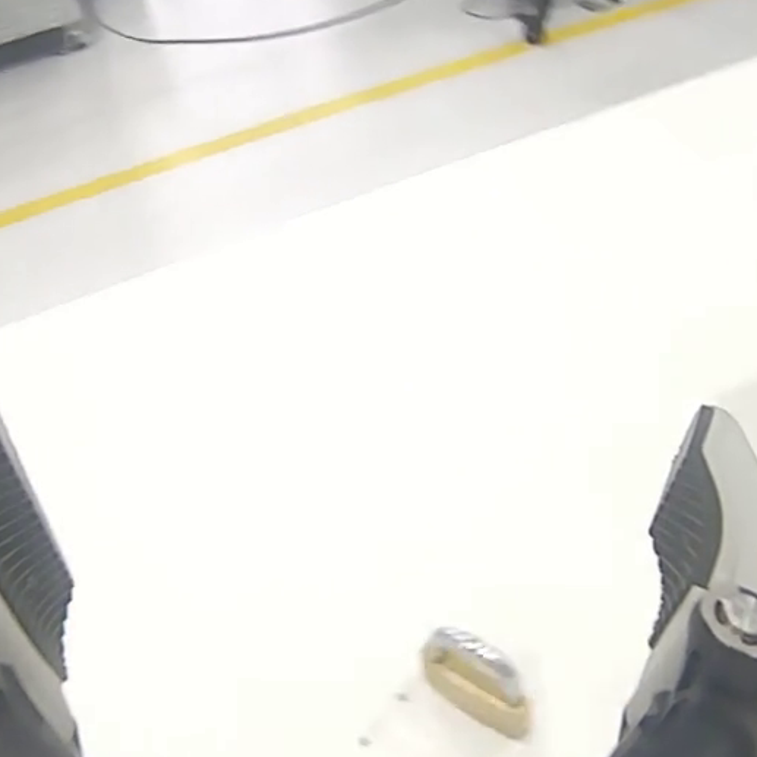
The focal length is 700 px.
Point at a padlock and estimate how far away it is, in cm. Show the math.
Pixel: (480, 677)
Edges: (427, 640), (532, 719)
Apparent size = sqrt((532 - 427)^2 + (719 - 640)^2) = 131 px
Real size: about 5.1 cm
Distance = focal length * real size / apparent size = 700 * 5.1 / 131 = 27.3 cm
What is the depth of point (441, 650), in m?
0.265
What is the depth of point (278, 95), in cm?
232.5
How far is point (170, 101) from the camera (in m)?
2.424
